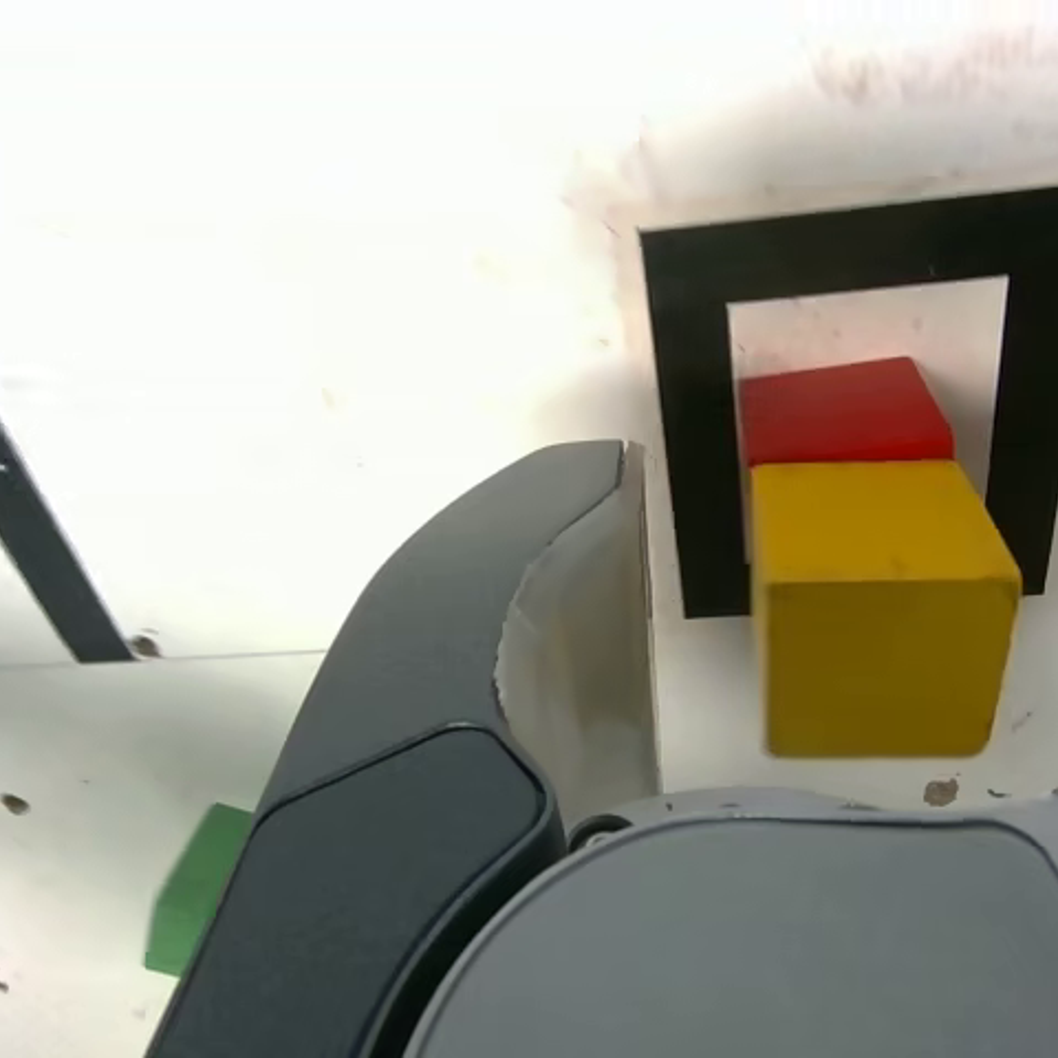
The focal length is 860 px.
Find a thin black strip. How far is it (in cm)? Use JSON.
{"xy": [14, 499], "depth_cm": 23.3}
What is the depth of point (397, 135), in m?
0.179
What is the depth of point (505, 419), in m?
0.212
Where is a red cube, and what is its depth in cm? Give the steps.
Pixel: (840, 411)
Edges: (742, 417), (938, 407)
Size in the image = √((938 - 742)² + (417 - 407)²) = 196 px
Actual size ≈ 4.0 cm
Distance from the camera = focal length × actual size / size in the image = 860 × 4.0 / 196 = 17.6 cm
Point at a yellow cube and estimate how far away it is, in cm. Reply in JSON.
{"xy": [882, 600], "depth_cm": 13.5}
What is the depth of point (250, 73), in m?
0.174
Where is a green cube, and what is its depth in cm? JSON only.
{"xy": [197, 889], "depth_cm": 27.2}
